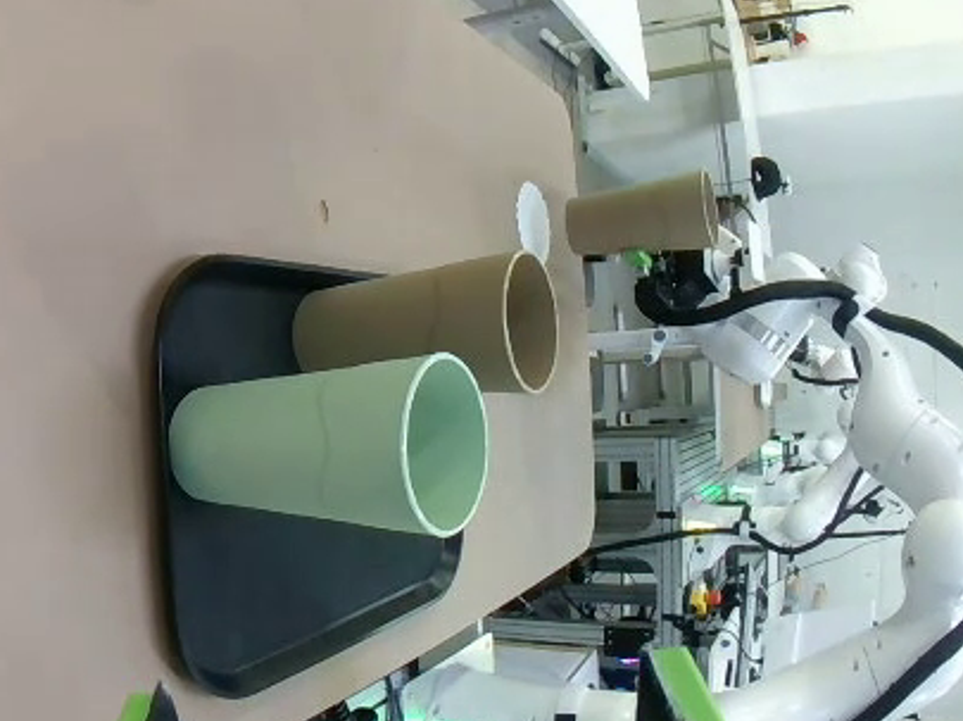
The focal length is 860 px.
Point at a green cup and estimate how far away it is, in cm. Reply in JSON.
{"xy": [329, 455], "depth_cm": 39.6}
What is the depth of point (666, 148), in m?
4.055
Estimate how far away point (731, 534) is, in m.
2.470
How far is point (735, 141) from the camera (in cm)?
371.4
